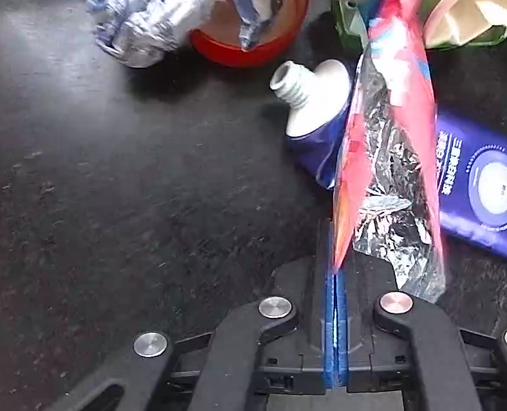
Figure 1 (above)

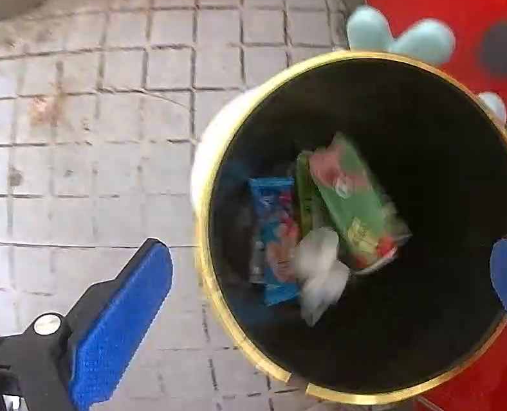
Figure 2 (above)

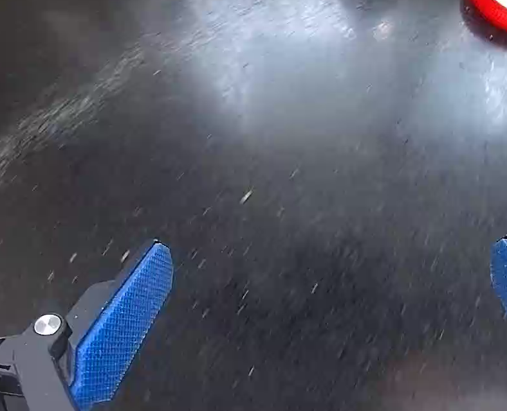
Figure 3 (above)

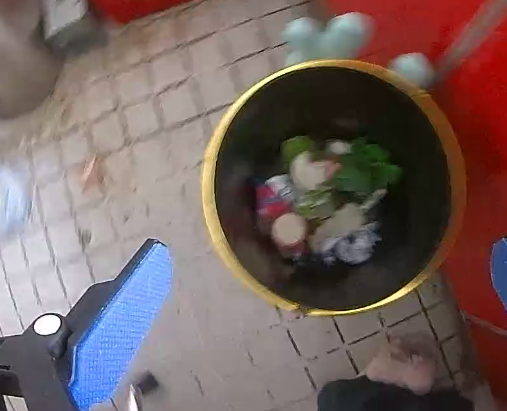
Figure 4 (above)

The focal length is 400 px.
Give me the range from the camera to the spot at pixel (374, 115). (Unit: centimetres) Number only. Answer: 44.3
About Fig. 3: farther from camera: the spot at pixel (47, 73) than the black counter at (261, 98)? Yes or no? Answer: Yes
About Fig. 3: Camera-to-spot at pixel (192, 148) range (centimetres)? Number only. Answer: 21.0
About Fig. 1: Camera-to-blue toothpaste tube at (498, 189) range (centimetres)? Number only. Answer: 17.1
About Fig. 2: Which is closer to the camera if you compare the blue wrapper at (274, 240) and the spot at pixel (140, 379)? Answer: blue wrapper at (274, 240)
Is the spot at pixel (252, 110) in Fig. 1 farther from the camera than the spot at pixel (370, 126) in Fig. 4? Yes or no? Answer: No
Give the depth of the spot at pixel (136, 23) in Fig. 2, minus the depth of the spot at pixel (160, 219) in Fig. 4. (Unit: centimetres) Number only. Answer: -13.7
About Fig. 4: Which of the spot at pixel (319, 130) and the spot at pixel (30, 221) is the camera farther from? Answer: spot at pixel (30, 221)
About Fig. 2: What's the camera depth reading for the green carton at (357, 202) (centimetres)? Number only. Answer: 39.2
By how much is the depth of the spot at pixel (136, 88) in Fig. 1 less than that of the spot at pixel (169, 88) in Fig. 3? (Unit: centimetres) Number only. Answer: 4.8
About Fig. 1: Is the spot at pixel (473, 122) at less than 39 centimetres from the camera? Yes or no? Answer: Yes
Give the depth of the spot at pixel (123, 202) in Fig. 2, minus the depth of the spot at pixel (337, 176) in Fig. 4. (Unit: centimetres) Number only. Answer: 21.6
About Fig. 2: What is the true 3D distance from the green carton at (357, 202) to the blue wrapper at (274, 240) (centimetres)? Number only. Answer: 9.7
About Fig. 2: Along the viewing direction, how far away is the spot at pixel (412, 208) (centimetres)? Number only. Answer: 40.6
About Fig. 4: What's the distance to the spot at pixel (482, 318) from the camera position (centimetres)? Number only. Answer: 59.3
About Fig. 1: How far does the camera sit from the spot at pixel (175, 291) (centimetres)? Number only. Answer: 16.6
